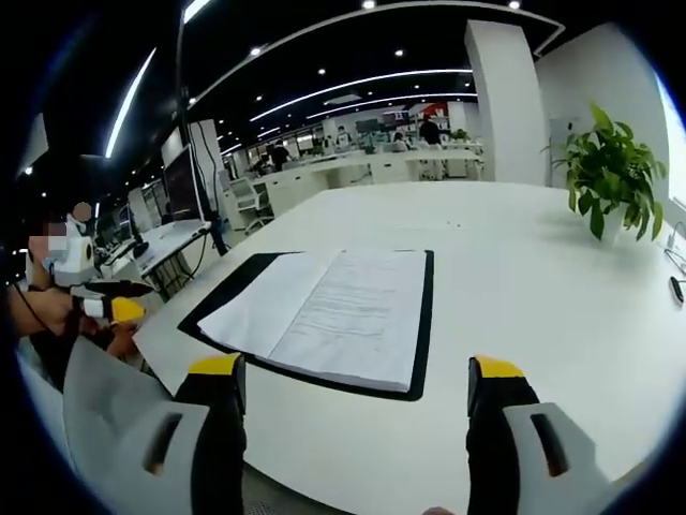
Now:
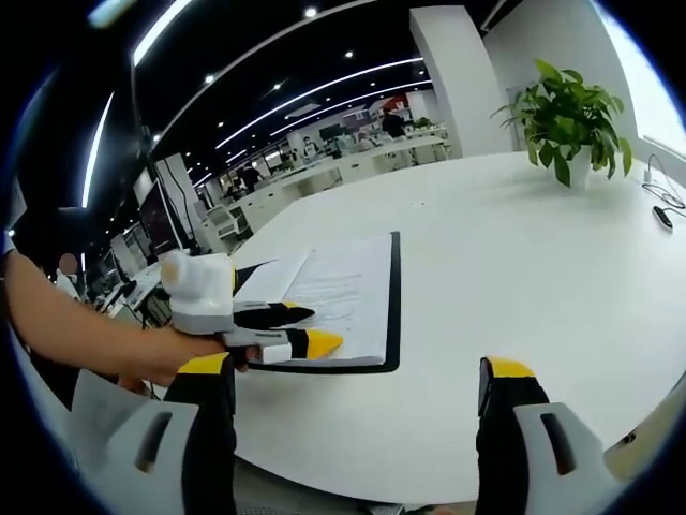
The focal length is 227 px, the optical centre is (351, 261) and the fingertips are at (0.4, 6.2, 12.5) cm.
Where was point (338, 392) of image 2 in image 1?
[357, 411]
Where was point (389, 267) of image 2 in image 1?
[421, 289]
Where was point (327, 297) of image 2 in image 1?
[355, 309]
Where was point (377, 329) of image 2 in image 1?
[405, 356]
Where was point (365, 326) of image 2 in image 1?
[393, 350]
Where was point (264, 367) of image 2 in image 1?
[279, 370]
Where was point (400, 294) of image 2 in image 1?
[430, 320]
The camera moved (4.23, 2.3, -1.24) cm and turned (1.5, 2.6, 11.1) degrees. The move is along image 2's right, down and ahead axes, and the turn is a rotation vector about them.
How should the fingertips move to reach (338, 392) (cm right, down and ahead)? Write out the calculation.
Same point in image 1: (357, 411)
Lens distortion: too large to triangulate
Estimated depth ≈ 20.9 cm
Right of the camera ≈ -1.4 cm
Down from the camera ≈ 13.6 cm
From the fingertips = (right, down, depth) − fingertips = (-1.4, 13.6, 20.9) − (0.4, 6.2, 12.5) = (-1.8, 7.4, 8.4) cm
Would closing now pinch that exact spot? no
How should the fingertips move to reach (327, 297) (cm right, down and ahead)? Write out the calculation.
Same point in image 1: (355, 309)
Lens distortion: small
Corrected for the turn = (355, 309) rotated by (-1.5, -2.6, -11.1) degrees = (355, 314)
Shift in x = 355 − 327 = 28 px
Pixels from centre = 355 − 351 = 4 px
Depth = (focal length × move right − pixels from centre × move ahead) ÷ shift = (227 × 4.23 − 4 × (-1.24)) ÷ 28 = (960.21 − (-4.96)) ÷ 28 = 965.17 ÷ 28 = 34.5 cm
Right of the camera ≈ -3.8 cm
Down from the camera ≈ 5.5 cm
From the fingertips = (right, down, depth) − fingertips = (-3.8, 5.5, 34.5) − (0.4, 6.2, 12.5) = (-4.2, -0.7, 22.0) cm
Would closing now pinch that exact spot? no
